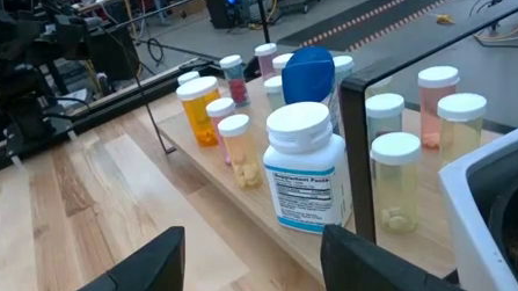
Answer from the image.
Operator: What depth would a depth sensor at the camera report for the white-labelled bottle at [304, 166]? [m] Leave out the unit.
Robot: 0.231
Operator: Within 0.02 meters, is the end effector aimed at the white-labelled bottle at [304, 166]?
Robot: No
